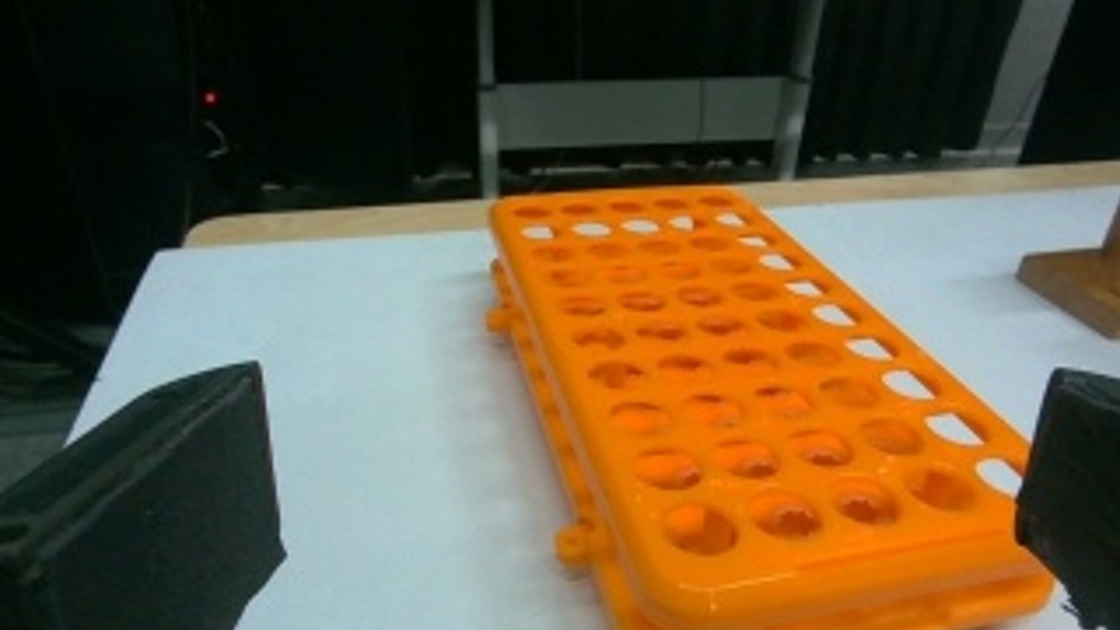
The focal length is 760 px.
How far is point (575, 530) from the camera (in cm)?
22.5
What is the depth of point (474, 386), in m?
0.315
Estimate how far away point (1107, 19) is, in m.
1.313
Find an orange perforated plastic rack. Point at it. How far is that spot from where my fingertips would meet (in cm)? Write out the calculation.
Where the fingertips would meet: pixel (639, 415), depth ≈ 11.4 cm
Orange perforated plastic rack: pixel (792, 467), depth ≈ 20.3 cm
Forward = object depth - fingertip depth = 20.3 - 11.4 = 8.9 cm
Right of the fingertips ≈ 4.9 cm
Down from the fingertips ≈ 2.0 cm
Distance = √(forward² + right² + down²) = √(8.9² + 4.9² + 2.0²) = 10.4 cm
